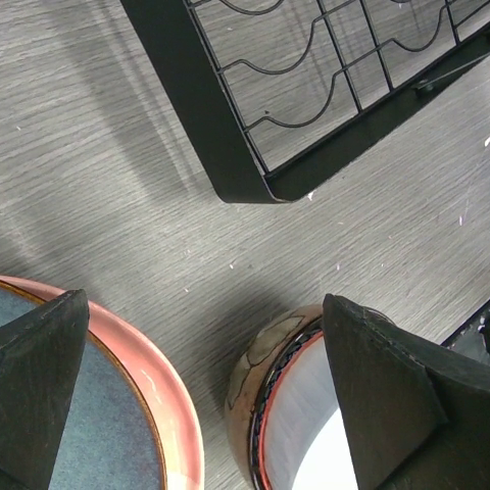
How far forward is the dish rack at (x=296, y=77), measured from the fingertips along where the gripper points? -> About 190 mm.
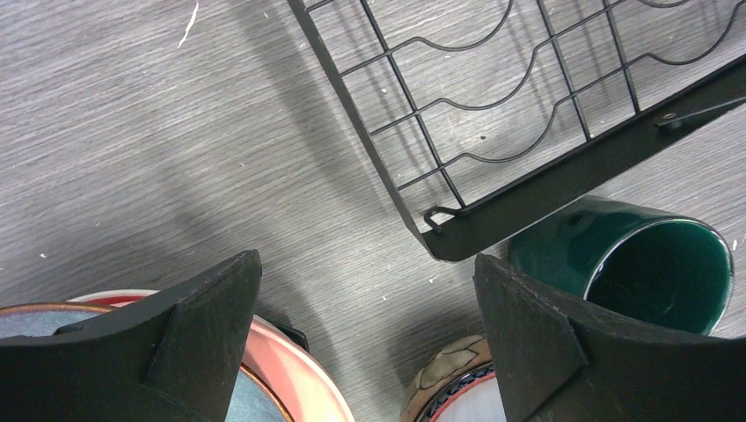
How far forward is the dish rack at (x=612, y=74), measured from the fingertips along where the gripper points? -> About 148 mm.
